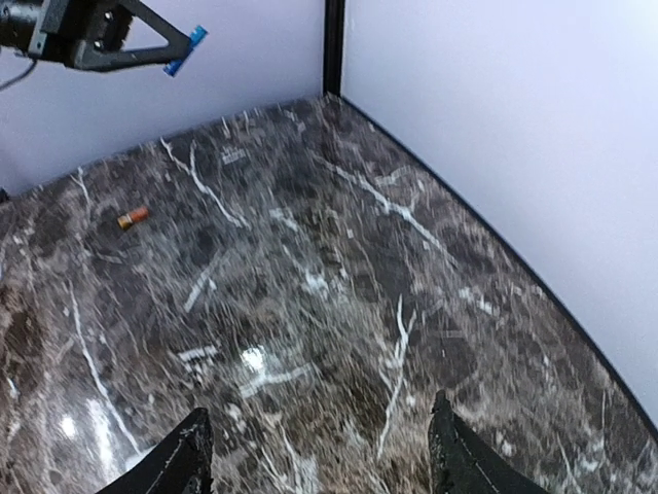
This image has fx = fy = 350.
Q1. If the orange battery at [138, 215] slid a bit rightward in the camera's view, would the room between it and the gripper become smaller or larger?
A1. smaller

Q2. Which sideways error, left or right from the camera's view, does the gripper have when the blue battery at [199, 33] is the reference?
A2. right

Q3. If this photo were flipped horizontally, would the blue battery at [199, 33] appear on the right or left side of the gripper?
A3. right

